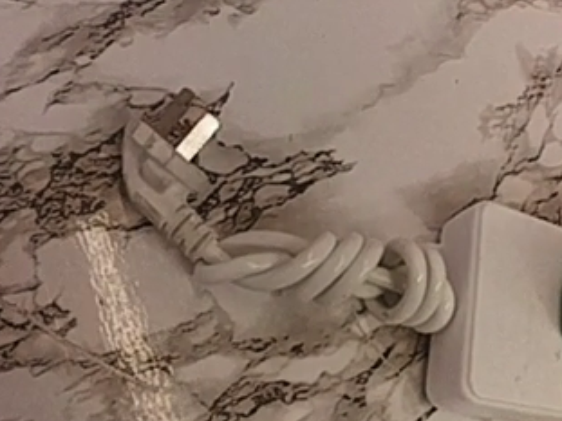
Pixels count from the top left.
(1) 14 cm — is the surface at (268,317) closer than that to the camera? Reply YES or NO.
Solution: NO.
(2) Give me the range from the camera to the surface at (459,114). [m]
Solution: 0.272 m.
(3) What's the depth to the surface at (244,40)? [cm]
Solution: 25.2 cm.
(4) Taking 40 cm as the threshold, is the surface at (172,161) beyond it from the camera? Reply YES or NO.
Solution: NO.
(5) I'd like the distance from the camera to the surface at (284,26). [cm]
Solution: 26.1 cm.
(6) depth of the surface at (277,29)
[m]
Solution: 0.259 m.
